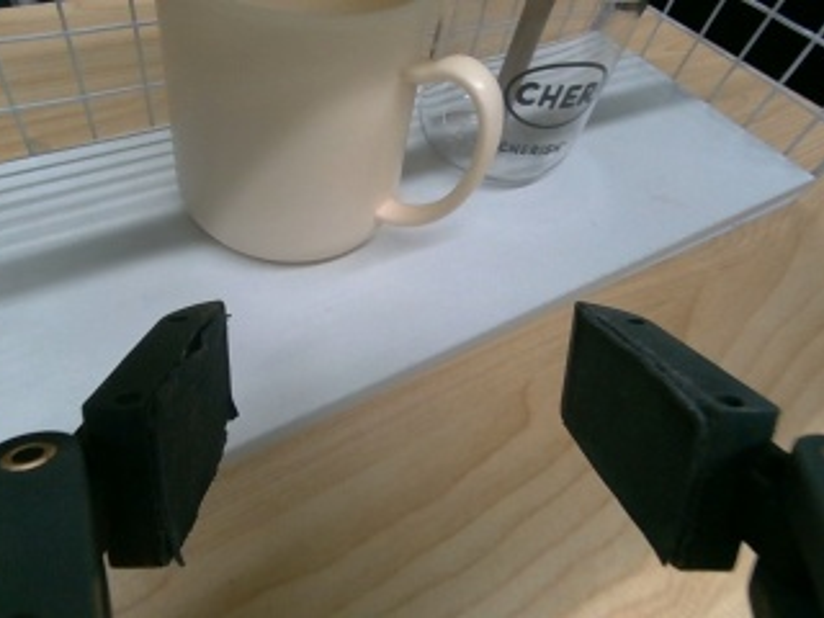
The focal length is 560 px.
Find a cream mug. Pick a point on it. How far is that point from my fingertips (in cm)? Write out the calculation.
Where the fingertips would meet: pixel (390, 346), depth: about 11.4 cm
Cream mug: pixel (294, 73), depth: about 14.7 cm
Ahead = object depth - fingertip depth = 14.7 - 11.4 = 3.3 cm
Right of the fingertips: about -2.2 cm
Down from the fingertips: about -7.0 cm
Straight-line distance = sqrt(ahead^2 + right^2 + down^2) = sqrt(3.3^2 + (-2.2)^2 + (-7.0)^2) = 8.0 cm
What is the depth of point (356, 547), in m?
0.165
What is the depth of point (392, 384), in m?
0.191
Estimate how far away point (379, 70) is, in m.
0.153
